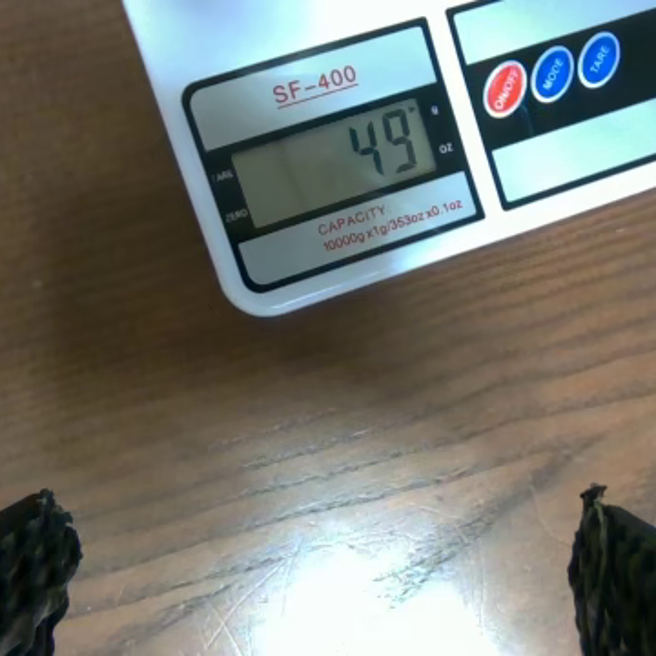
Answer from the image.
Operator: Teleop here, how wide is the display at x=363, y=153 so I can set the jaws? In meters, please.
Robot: 0.019
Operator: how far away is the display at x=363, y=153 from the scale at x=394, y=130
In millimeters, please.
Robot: 10
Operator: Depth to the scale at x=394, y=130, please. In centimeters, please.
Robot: 15.4
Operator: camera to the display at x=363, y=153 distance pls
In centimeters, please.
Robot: 15.4
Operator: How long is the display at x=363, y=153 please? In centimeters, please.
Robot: 5.0
